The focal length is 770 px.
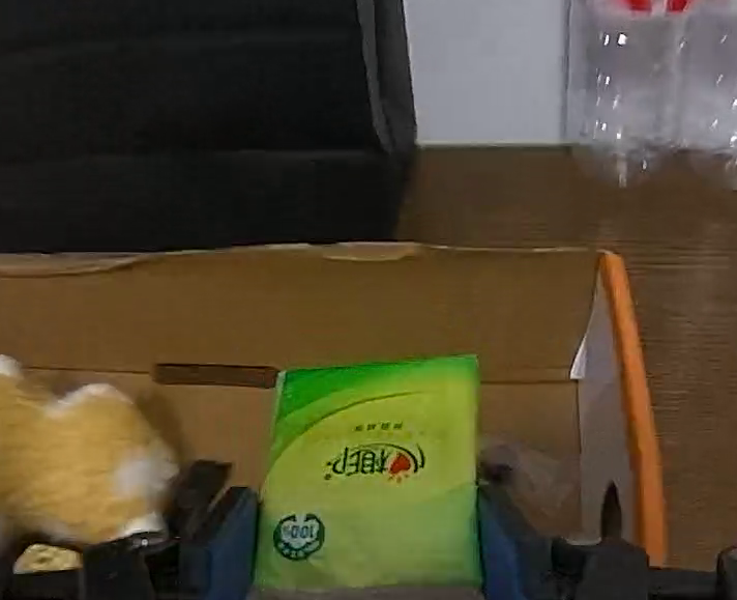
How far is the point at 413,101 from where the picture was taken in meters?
0.451

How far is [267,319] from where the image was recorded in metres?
0.310

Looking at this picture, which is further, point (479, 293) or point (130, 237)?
point (130, 237)

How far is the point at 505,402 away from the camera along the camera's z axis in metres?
0.309

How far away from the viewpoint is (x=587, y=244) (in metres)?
0.382

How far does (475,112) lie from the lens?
453 mm

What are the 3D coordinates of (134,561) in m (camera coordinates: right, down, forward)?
(-0.029, 0.032, 0.088)

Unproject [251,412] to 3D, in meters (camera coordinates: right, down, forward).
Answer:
(-0.050, 0.048, 0.321)

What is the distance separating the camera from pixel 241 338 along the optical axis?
31.9cm

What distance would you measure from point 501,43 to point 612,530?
293mm

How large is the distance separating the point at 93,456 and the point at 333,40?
7.45 inches

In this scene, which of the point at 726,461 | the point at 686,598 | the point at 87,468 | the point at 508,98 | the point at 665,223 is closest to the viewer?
the point at 686,598

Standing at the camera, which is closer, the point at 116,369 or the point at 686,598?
the point at 686,598

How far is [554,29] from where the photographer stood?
40.9 centimetres

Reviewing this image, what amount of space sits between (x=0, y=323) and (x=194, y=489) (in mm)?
134

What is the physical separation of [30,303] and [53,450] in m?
0.099

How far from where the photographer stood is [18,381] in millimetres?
276
